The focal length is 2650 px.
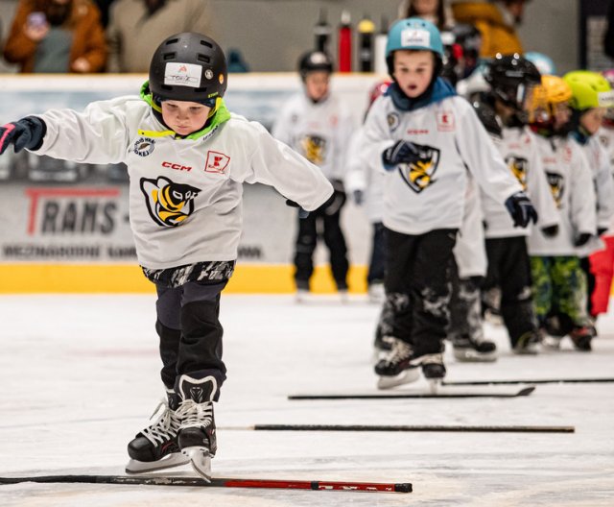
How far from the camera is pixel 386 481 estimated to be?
21.2 ft

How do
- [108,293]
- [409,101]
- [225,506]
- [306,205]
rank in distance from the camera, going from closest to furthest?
[225,506] < [306,205] < [409,101] < [108,293]

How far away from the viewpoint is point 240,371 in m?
11.4

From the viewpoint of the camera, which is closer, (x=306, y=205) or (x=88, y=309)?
(x=306, y=205)

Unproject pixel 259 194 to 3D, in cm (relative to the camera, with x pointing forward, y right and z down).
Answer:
(2032, -36, -45)

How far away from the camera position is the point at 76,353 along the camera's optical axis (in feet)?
41.4

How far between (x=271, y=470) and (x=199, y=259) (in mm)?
595

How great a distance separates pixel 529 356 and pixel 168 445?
5976 millimetres

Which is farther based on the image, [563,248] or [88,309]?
[88,309]

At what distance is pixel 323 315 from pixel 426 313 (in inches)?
281

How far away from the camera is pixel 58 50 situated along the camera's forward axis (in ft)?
71.6

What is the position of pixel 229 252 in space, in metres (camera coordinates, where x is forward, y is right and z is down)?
(7.03, -0.20, 0.00)

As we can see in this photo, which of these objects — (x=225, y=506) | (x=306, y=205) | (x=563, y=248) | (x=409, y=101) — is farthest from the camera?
(x=563, y=248)

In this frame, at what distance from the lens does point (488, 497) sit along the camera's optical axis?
602 centimetres

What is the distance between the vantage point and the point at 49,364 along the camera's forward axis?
11768mm

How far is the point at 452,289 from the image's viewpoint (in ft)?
41.6

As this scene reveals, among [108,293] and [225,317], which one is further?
[108,293]

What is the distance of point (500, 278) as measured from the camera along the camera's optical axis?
1301 centimetres

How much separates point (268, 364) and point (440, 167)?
6.76ft

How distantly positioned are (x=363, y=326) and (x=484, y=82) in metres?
2.45

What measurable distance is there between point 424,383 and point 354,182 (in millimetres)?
5588

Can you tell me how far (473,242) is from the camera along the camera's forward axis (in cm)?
1207

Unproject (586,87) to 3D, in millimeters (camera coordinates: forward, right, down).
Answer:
(13741, 1448, -857)
